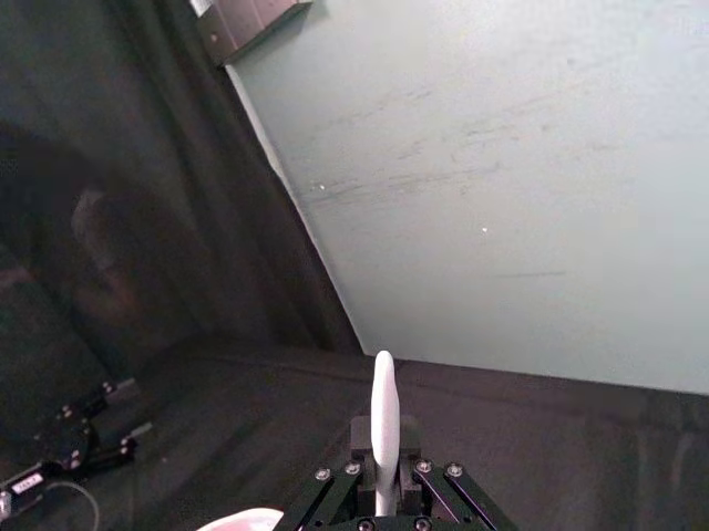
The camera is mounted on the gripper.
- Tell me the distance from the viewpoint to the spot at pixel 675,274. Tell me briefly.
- About 590 mm.
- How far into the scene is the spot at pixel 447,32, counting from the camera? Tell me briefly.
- 609 mm, roughly.
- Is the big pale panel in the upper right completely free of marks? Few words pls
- No, it has scuffs
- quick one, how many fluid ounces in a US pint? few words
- 16 fluid ounces
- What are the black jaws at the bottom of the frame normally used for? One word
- Gripping
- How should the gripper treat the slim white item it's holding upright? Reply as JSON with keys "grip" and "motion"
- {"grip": "firm enough to stop it slipping, without crushing it", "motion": "slow and steady, keep the tip clear of the panel"}
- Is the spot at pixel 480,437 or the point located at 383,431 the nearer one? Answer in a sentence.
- That's the point located at 383,431.
